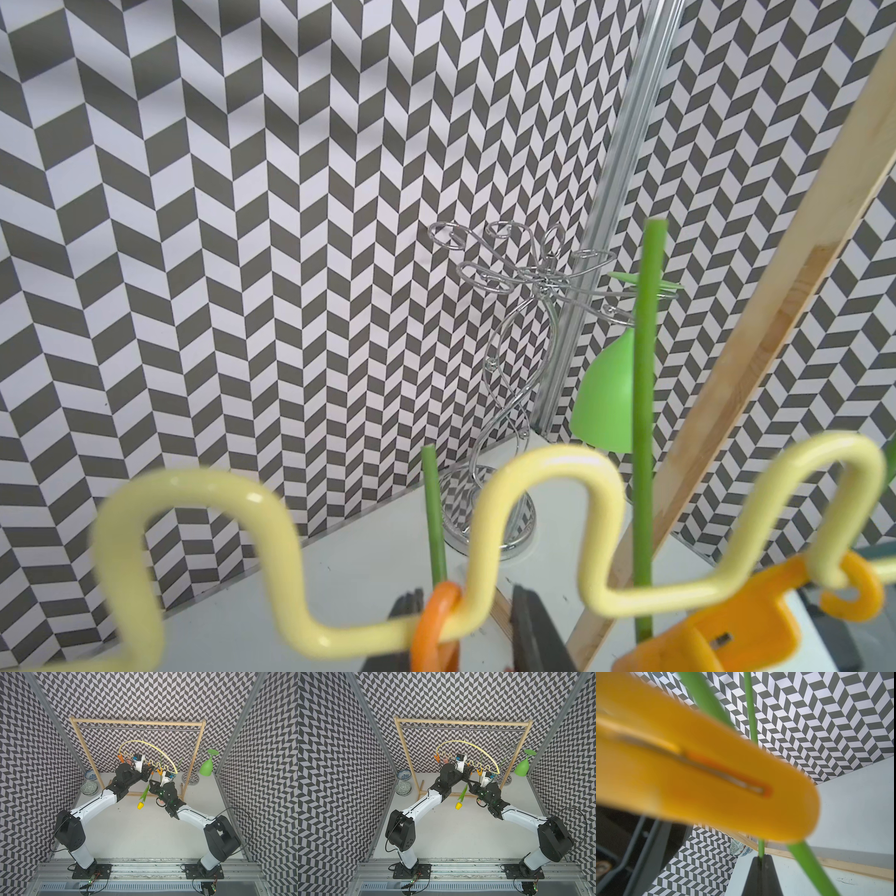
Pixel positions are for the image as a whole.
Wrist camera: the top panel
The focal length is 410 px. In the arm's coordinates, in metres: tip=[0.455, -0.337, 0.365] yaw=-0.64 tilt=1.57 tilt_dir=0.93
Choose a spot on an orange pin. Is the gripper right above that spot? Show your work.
Orange pin: pixel (431, 617)
Spot straight below the gripper: (445, 602)
Offset right in the picture ≈ -0.005 m
Offset up in the picture ≈ -0.014 m
Picture right, in the arm's axes = (cos(yaw), sin(yaw)) = (cos(-0.64), sin(-0.64)) = (0.802, -0.597)
Picture up, in the arm's axes = (-sin(yaw), cos(yaw)) = (0.597, 0.802)
Move = offset right × picture right + offset up × picture up = -0.005 × (0.802, -0.597) + (-0.014) × (0.597, 0.802) = (-0.012, -0.008) m
New position = tip + move = (0.455, -0.337) + (-0.012, -0.008) = (0.443, -0.345) m
Length of the move = √((-0.012)² + (-0.008)²) = 0.014 m
Lined up (within 0.02 m)? 0.014 < 0.02, so yes
